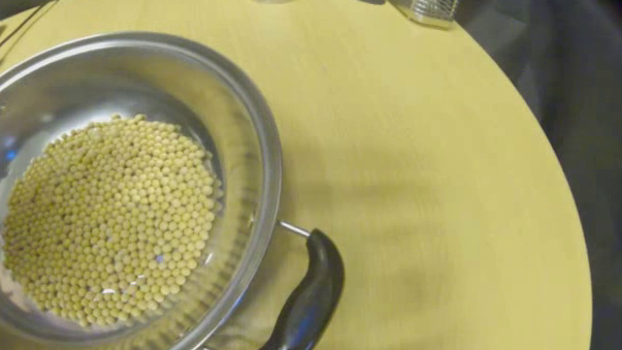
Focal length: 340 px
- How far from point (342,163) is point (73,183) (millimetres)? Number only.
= 212
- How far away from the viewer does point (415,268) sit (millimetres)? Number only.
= 232
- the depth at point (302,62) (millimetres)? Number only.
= 331
